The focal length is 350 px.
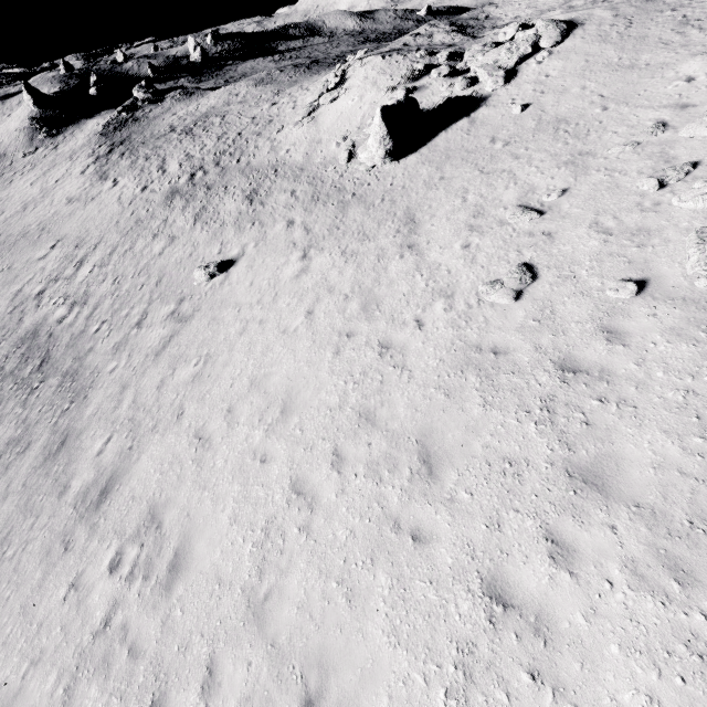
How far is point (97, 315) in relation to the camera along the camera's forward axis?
18422 mm

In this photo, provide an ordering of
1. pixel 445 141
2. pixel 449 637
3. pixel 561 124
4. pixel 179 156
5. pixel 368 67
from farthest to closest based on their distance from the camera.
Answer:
pixel 179 156 → pixel 368 67 → pixel 445 141 → pixel 561 124 → pixel 449 637

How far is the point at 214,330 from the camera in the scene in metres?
13.8

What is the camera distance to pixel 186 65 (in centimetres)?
7131

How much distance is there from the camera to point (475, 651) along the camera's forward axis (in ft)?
15.4

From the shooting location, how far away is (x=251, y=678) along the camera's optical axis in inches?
224

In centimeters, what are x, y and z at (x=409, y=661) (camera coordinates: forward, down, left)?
(495, 431, -78)

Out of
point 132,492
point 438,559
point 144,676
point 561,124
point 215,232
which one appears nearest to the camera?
point 438,559

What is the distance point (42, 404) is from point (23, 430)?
118cm

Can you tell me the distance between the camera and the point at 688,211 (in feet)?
25.8

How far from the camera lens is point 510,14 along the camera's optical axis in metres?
26.1

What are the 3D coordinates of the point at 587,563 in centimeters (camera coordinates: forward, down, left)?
(477, 284, -315)

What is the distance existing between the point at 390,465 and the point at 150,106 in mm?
56970

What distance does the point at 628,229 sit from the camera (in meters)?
8.32

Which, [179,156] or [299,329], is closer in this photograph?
[299,329]

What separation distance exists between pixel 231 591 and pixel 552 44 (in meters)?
24.1

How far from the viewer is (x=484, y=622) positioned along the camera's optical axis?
4848 millimetres

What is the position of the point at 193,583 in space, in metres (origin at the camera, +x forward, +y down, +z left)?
(7.21, 4.70, 3.25)

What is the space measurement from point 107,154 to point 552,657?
48.5m

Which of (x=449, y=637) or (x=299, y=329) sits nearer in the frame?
(x=449, y=637)

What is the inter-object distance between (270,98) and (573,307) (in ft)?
124

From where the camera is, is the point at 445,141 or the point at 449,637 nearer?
the point at 449,637

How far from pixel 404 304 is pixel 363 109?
1662cm
